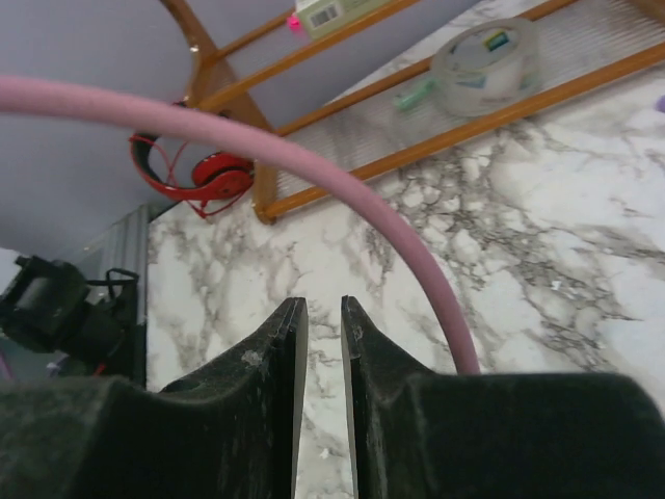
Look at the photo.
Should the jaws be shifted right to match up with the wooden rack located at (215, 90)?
No.
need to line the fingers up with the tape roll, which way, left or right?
Right.
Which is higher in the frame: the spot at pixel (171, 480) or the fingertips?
The fingertips.
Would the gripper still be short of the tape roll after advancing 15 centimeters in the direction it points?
Yes.
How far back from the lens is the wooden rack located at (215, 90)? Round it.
Approx. 47 centimeters.
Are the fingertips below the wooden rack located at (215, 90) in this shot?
Yes.
